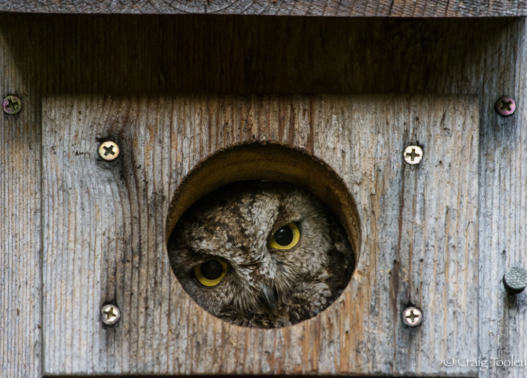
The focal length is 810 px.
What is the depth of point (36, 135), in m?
0.318
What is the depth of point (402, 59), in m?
0.313
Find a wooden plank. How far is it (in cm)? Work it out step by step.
Position in the image: (200, 341)
Endpoints: (45, 237), (475, 230)
Apparent size = √((475 - 45)² + (237 - 230)²) = 430 px
Actual size ≈ 16.0 cm
Distance from the camera = focal length · actual size / apparent size = 810 · 16.0 / 430 = 30.1 cm
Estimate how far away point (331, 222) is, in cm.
34.7
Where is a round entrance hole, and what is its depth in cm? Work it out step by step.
Position in the image: (263, 234)
Endpoints: (169, 220), (358, 250)
Apparent size = √((358 - 169)² + (250 - 220)²) = 191 px
Actual size ≈ 8.1 cm
Distance from the camera = focal length · actual size / apparent size = 810 · 8.1 / 191 = 34.4 cm
